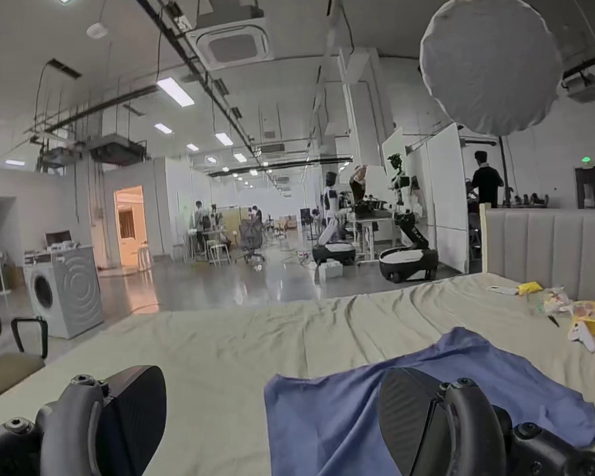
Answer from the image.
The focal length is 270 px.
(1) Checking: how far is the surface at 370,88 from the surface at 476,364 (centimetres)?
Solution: Roughly 700.9 cm.
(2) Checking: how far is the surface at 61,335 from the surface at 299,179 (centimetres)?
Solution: Roughly 687.9 cm.
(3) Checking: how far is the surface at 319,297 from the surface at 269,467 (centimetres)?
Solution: Roughly 260.4 cm.
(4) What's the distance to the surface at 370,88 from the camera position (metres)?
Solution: Roughly 6.038 m.
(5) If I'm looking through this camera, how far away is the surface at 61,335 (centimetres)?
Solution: Roughly 174.8 cm.
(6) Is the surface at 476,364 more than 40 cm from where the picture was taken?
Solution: Yes.
